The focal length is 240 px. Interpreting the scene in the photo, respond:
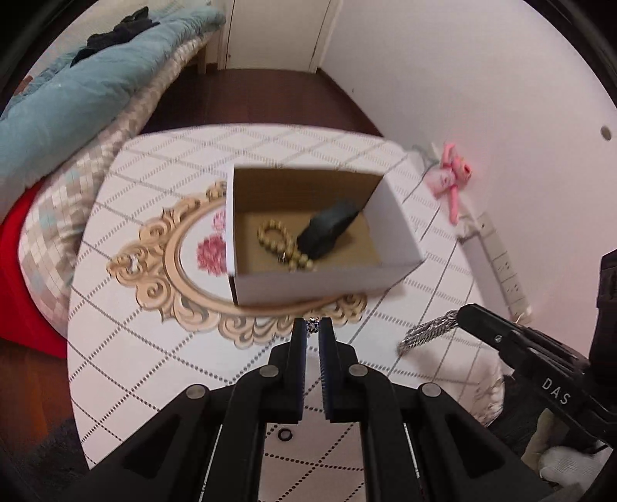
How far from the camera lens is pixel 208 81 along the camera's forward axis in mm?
1308

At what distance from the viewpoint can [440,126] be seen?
784 millimetres

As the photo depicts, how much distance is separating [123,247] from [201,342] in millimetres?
148

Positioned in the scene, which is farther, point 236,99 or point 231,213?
point 236,99

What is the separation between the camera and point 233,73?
1.449 metres

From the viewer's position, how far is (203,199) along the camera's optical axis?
0.879ft

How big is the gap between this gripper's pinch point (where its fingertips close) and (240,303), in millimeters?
105

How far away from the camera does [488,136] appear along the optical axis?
58.7 centimetres

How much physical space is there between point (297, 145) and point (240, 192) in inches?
6.98

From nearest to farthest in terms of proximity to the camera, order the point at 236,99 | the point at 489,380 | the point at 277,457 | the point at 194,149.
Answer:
the point at 277,457, the point at 489,380, the point at 194,149, the point at 236,99

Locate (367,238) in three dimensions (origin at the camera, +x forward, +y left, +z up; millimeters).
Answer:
(295, -72, 31)

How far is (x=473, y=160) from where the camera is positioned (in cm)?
68.4

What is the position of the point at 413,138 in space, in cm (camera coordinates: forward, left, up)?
(95.9, -50.3, 60.3)

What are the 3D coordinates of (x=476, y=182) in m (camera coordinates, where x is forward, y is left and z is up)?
(0.696, -0.628, 0.302)

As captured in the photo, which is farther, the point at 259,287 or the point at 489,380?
the point at 489,380

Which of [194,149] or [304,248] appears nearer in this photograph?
[304,248]

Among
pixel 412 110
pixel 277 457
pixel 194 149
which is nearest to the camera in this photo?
pixel 277 457

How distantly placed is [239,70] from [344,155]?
1974 millimetres

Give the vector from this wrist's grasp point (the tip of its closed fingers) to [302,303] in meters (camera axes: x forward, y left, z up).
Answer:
(0.106, 0.008, -0.007)

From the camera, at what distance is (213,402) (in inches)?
2.27

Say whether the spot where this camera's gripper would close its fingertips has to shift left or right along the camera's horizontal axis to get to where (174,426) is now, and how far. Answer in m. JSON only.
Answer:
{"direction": "left", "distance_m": 0.036}

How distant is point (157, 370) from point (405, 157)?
53.4 cm

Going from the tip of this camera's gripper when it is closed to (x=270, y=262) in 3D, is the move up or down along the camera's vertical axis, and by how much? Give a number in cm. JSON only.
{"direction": "up", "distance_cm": 3.4}

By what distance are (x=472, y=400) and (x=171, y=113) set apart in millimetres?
1696

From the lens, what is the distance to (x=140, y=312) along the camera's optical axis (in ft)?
0.616

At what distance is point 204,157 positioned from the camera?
30.2cm

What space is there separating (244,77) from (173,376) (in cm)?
207.2
